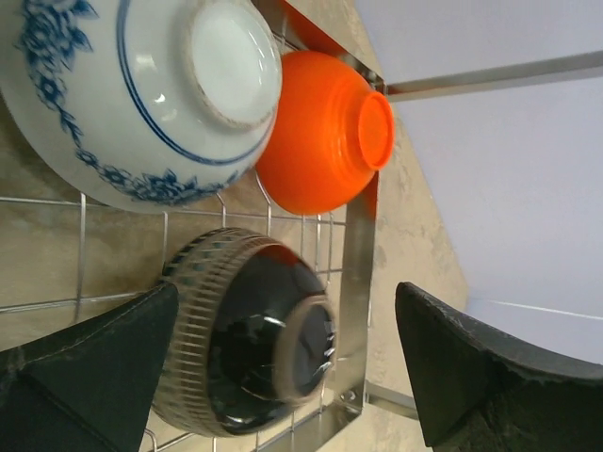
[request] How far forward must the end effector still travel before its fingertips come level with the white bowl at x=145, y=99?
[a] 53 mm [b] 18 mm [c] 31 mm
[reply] c
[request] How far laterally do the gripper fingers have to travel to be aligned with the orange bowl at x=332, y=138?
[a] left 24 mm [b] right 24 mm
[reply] b
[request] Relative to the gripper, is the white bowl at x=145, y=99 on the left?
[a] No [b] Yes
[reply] b
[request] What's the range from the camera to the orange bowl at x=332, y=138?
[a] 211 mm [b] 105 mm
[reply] a
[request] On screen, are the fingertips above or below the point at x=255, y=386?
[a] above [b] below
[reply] a
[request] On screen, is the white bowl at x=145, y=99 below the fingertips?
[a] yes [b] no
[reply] b
